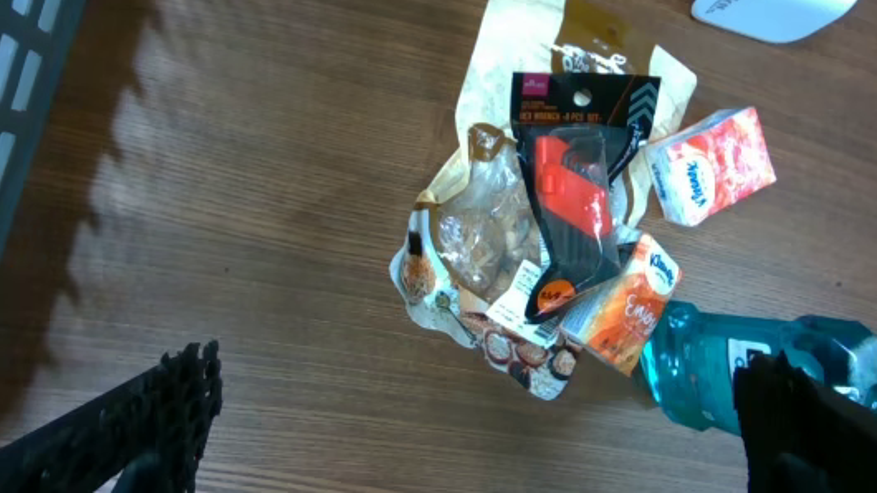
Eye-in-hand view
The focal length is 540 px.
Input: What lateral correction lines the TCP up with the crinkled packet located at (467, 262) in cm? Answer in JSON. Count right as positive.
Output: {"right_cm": -0.3}
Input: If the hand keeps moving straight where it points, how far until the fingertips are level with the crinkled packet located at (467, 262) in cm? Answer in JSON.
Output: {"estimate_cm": 17.5}
